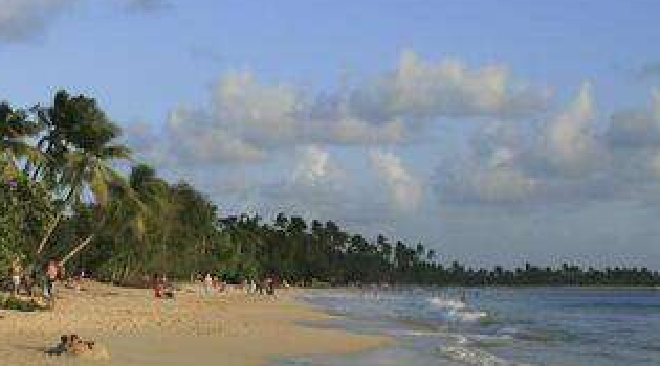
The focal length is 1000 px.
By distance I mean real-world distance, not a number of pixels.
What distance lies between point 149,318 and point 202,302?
2231cm

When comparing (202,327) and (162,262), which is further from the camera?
(162,262)

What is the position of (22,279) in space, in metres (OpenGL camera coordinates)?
(-10.73, -3.42, -33.94)

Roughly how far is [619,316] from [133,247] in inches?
1193

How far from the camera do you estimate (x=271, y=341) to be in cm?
2663

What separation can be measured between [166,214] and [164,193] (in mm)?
4672

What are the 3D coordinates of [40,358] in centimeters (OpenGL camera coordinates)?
(-490, -301, -1659)

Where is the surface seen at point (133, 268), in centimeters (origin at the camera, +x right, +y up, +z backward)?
(-1452, -639, -7292)

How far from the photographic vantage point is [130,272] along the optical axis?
73.5 m

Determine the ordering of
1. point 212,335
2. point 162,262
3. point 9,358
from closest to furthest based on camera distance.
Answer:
1. point 9,358
2. point 212,335
3. point 162,262

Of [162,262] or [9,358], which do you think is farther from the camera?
[162,262]

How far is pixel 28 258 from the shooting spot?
1473 inches

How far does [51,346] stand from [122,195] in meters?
34.0

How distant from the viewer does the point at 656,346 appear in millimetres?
34660

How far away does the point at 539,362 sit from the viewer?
81.4ft

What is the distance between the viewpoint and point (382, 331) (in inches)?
1376

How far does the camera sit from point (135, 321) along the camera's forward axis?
3046cm

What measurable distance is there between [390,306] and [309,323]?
3172cm

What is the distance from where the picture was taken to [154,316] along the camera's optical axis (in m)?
33.6

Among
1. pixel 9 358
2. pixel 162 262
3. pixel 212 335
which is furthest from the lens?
pixel 162 262

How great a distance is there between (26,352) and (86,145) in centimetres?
2766

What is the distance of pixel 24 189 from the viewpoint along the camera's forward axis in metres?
30.8
